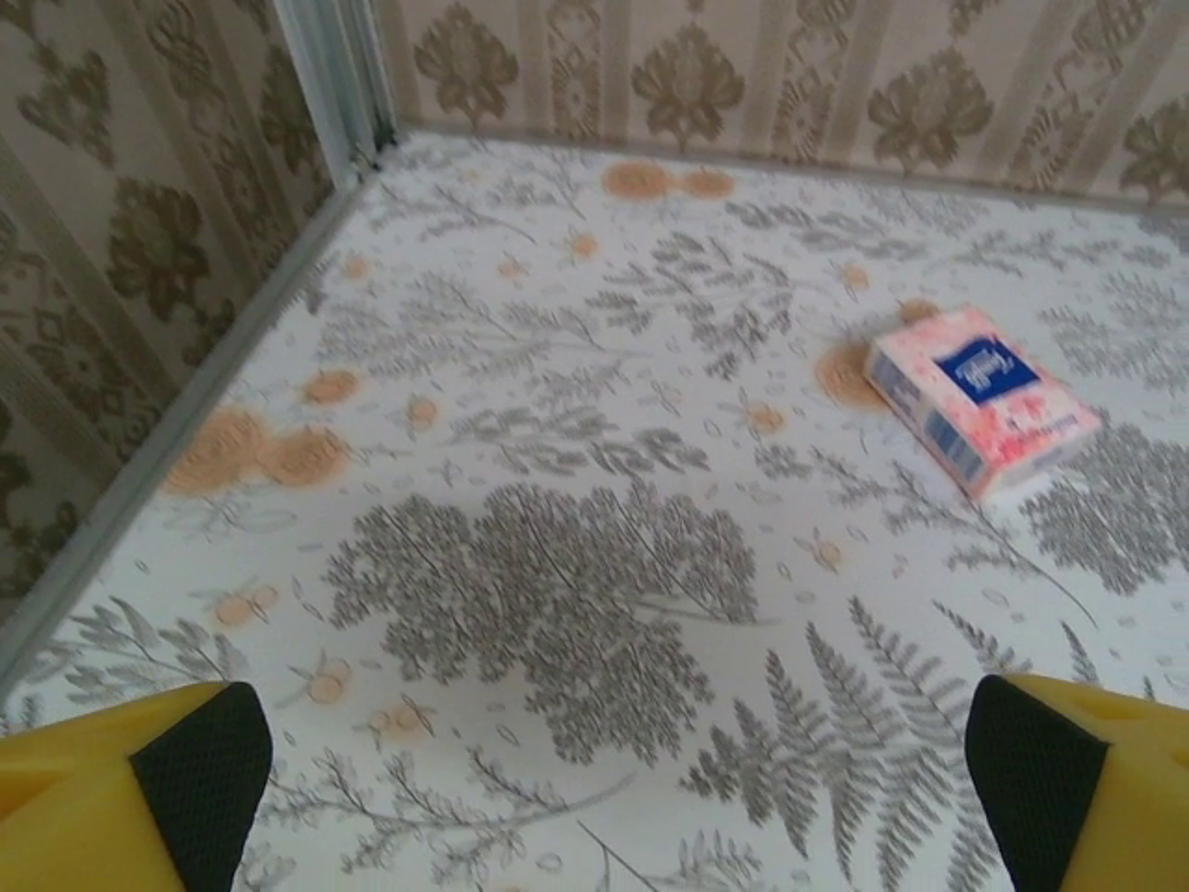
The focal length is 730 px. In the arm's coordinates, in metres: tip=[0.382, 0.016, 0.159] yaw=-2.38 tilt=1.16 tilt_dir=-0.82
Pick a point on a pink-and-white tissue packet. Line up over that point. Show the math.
Pink-and-white tissue packet: at (993, 417)
Going straight down, the gripper lands: below the picture
Offset right in the picture ≈ 0.146 m
Offset up in the picture ≈ 0.149 m
Picture right, in the arm's axes = (cos(yaw), sin(yaw)) = (cos(-2.38), sin(-2.38)) = (-0.724, -0.690)
Picture up, in the arm's axes = (-sin(yaw), cos(yaw)) = (0.690, -0.724)
Move = offset right × picture right + offset up × picture up = 0.146 × (-0.724, -0.690) + 0.149 × (0.690, -0.724) = (-0.003, -0.209) m
Goal = tip + move = (0.382, 0.016) + (-0.003, -0.209) = (0.379, -0.193) m
Distance to move = √((-0.003)² + (-0.209)²) = 0.209 m
Lined up to begin with (within 0.02 m)? 0.209 ≥ 0.02, so no
